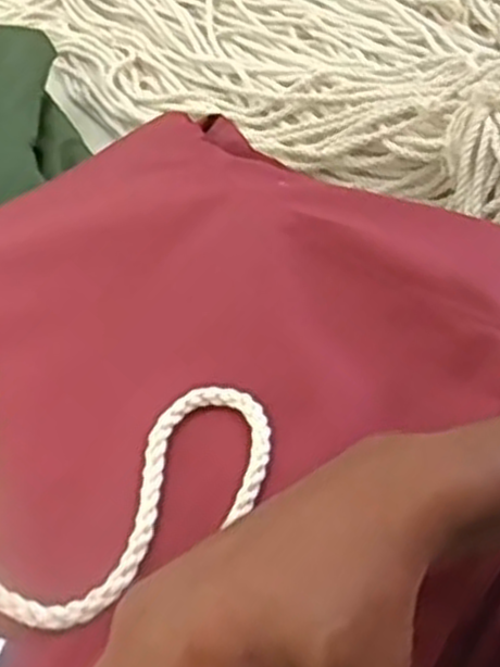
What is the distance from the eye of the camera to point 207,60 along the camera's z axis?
0.846 metres

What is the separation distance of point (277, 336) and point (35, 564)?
14.0cm

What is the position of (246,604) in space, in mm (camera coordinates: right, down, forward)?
(1, 70, 250)

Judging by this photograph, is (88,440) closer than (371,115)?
Yes

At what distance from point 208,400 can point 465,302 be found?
0.137m

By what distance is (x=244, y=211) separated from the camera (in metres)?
0.482

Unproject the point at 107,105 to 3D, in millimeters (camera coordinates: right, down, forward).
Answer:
(-146, -231, 847)

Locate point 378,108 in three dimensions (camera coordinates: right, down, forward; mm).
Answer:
(112, -197, 709)

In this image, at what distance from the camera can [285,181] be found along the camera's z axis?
51.4 centimetres

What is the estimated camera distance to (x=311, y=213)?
47.6 cm

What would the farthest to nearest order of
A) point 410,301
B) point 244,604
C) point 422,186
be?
1. point 422,186
2. point 410,301
3. point 244,604

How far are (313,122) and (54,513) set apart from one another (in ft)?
1.508

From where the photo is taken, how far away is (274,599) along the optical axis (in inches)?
9.91

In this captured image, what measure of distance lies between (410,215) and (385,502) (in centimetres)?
23.2

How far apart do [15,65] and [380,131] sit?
34.2cm

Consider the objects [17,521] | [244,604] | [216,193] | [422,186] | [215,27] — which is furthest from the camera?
[215,27]

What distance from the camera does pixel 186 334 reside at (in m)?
0.436

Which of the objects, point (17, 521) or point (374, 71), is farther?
point (374, 71)

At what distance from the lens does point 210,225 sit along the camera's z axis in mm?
477

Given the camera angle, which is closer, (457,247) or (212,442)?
(212,442)

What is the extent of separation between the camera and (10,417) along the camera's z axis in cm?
42.6

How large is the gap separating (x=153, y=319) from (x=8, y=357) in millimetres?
72

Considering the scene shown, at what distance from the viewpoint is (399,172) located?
0.691 metres
